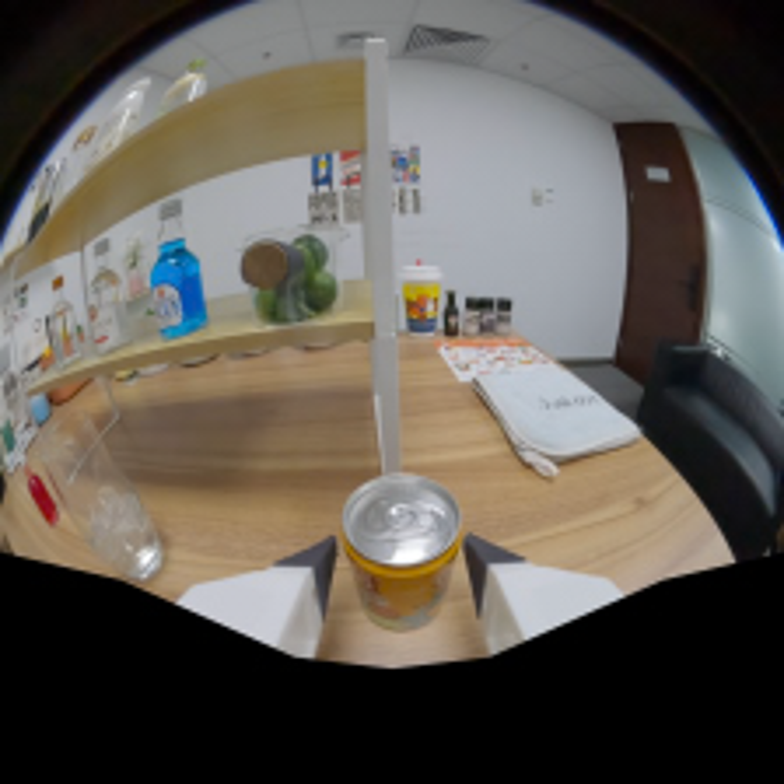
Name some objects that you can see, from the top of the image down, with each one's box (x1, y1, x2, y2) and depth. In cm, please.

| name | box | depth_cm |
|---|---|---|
| blue liquid bottle | [150, 200, 206, 340] | 15.0 |
| clear container of limes | [242, 224, 350, 326] | 9.8 |
| spice jar | [462, 298, 480, 336] | 62.6 |
| spice jar | [480, 298, 497, 332] | 62.1 |
| white cloth bag | [472, 364, 640, 476] | 32.6 |

